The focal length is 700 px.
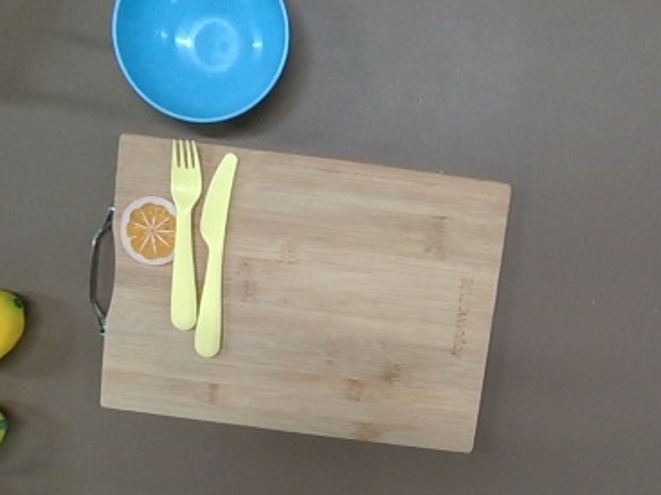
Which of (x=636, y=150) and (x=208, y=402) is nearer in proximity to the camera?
(x=636, y=150)

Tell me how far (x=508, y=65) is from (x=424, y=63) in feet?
0.235

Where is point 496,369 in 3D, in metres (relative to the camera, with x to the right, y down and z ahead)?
(0.147, 0.108, 0.603)

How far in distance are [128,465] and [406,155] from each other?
1.222 feet

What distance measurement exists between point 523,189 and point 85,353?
410 millimetres

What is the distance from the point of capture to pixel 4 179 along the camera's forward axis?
2.077 ft

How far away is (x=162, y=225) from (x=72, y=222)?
0.085m

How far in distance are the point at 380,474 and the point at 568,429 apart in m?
0.174

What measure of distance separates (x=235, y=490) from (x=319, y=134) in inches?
12.91

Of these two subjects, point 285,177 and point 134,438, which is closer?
point 285,177

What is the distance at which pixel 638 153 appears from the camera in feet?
1.891

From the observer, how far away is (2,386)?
651 mm

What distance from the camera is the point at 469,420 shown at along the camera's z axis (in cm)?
59.6

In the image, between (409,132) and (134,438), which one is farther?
(134,438)

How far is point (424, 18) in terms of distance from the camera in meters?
0.585

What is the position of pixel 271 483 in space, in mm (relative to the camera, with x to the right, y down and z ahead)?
(-53, 214, 633)

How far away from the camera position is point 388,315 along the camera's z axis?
595 mm

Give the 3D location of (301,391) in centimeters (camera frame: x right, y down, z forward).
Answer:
(-2.4, 12.5, 60.9)

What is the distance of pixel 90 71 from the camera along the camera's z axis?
0.617 m

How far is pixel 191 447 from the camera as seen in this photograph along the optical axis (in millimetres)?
637

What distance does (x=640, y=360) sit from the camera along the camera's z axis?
1.935ft
